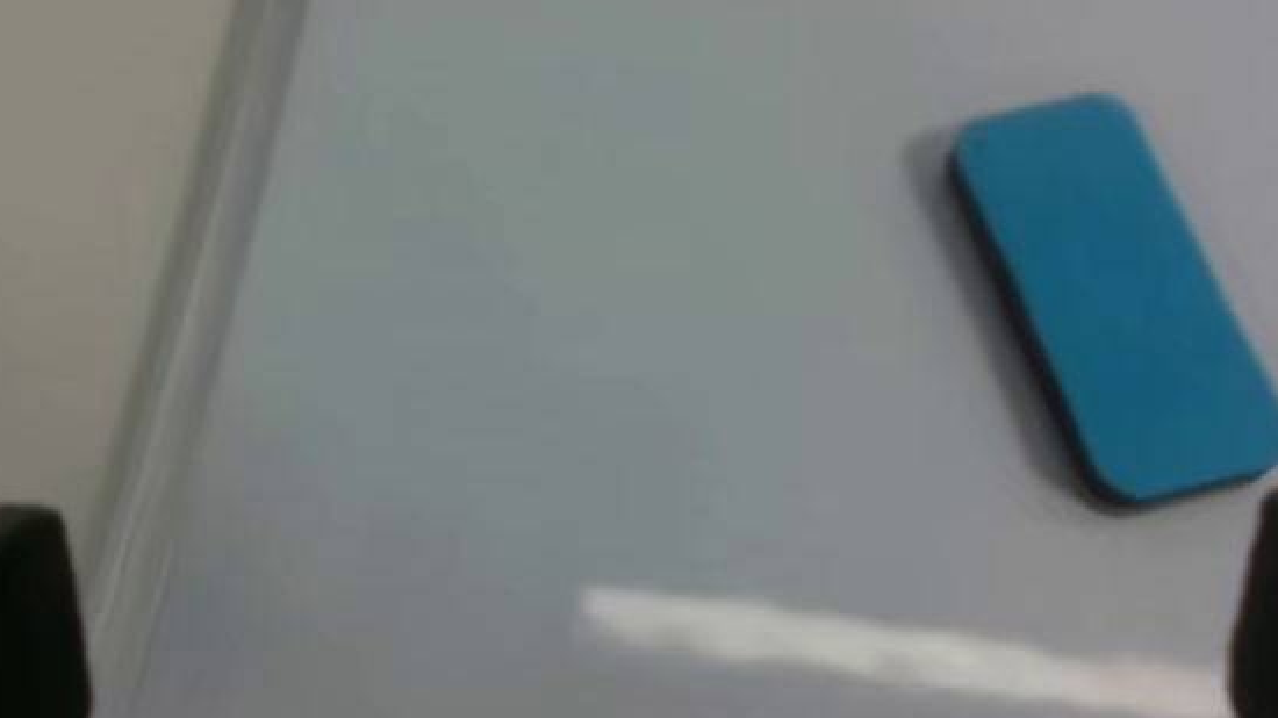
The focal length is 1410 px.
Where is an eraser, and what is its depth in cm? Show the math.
Location: (1116, 296)
Edges: (1028, 107), (1202, 490)
Span in pixels = √((1202 − 1028)² + (490 − 107)²) = 421 px
Physical span ≈ 11.3 cm
Depth = focal length × physical span / span in pixels = 1410 × 11.3 / 421 = 37.8 cm
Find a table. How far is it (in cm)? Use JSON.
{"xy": [8, 70], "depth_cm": 45.9}
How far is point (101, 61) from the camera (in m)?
0.457
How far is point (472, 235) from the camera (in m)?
0.414
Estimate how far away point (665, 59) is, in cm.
43.4
